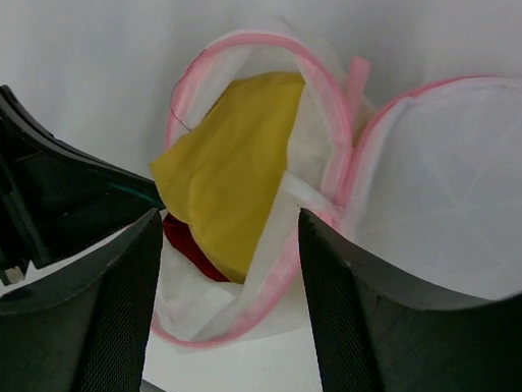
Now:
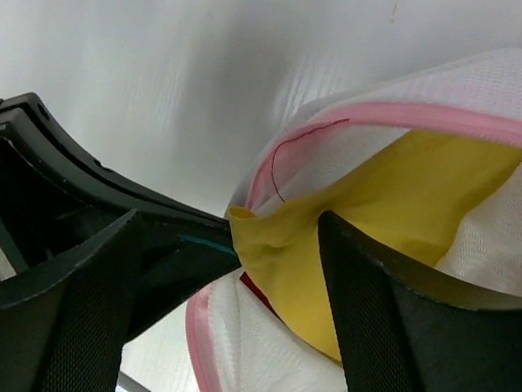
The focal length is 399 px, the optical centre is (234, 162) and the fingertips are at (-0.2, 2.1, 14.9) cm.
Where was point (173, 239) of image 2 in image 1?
[104, 187]
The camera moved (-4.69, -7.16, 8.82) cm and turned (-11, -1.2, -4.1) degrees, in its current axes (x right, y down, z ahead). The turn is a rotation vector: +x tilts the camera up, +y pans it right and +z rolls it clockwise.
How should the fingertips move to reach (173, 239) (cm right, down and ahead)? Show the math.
In image 1: (104, 187)
Lens distortion: small
With the camera's turn undone = (104, 187) rotated by (11, 1.2, 4.1) degrees = (113, 101)
Disparity in y = 101 − 239 = -138 px
Pixels from centre = 101 − 162 = -61 px
Depth = (focal length × move down − pixels from centre × move ahead) / disparity = (399 × (-7.16) − (-61) × 8.82) / (-138) = (-2856.84 − (-538.02)) / (-138) = -2318.82 / (-138) = 16.8 cm
Right of the camera = (x − centre x) × depth / focal length = (173 − 234) × 16.8 / 399 = -2.6 cm
Down from the camera = (y − centre y) × depth / focal length = (239 − 162) × 16.8 / 399 = 3.2 cm
From the fingertips = (right, down, depth) − fingertips = (-2.6, 3.2, 16.8) − (-0.2, 2.1, 14.9) = (-2.4, 1.1, 1.9) cm
Between the fingers? no
